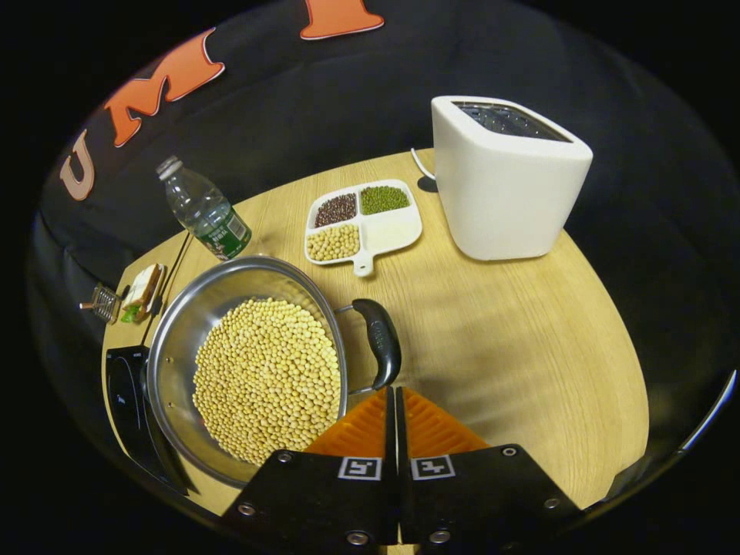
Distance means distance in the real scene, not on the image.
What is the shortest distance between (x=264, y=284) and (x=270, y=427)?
0.177 m

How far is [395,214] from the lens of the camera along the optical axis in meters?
0.321

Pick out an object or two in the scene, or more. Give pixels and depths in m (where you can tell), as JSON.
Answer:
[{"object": "steel pot", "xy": [199, 316], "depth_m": 0.268}, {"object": "water bottle", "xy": [206, 210]}, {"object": "white toaster", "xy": [507, 177], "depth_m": 0.156}]

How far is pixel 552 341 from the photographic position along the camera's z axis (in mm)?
190

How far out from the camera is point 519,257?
253 millimetres

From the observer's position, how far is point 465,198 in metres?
0.201

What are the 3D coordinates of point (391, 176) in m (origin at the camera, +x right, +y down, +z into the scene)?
(0.035, -0.201, 0.414)

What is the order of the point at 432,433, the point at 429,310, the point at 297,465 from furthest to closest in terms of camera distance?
the point at 429,310
the point at 432,433
the point at 297,465

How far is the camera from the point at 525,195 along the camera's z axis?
0.544 ft

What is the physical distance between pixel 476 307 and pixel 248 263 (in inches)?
9.61

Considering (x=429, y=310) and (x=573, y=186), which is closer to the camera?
(x=573, y=186)

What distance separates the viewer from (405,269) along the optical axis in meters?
0.282

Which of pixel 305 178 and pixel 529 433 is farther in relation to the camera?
pixel 305 178

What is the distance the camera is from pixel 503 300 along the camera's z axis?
22.9cm

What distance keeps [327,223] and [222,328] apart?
0.219 metres

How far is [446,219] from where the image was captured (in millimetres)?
293

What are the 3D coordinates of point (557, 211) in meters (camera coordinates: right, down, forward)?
(0.164, -0.072, 0.174)

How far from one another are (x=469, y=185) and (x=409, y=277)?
13.0cm
